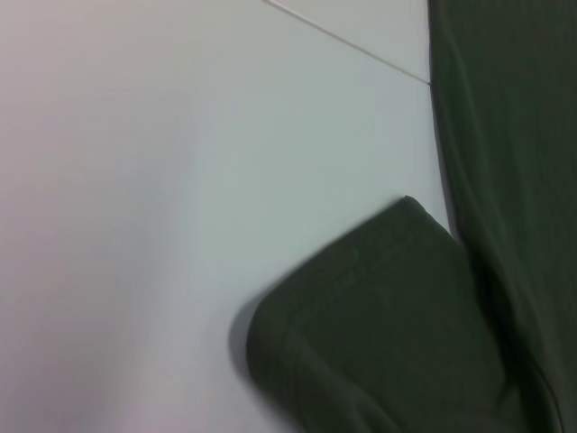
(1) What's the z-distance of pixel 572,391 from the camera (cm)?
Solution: 25.1 cm.
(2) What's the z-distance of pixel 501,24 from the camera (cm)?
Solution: 40.0 cm.
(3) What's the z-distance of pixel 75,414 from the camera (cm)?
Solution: 16.7 cm.
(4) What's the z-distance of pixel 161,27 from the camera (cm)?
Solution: 26.0 cm.
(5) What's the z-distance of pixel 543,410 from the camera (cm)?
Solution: 23.3 cm.
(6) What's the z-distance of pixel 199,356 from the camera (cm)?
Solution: 19.1 cm.
